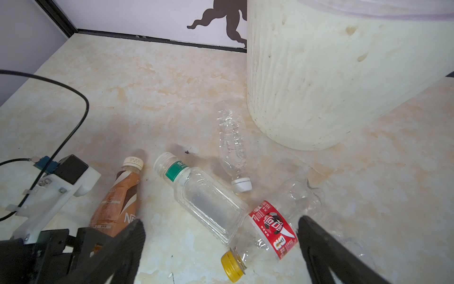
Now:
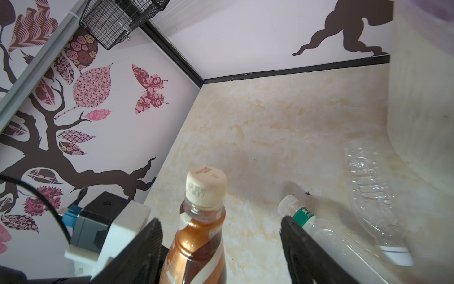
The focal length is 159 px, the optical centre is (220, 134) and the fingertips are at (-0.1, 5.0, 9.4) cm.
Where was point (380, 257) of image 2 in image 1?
[234, 189]
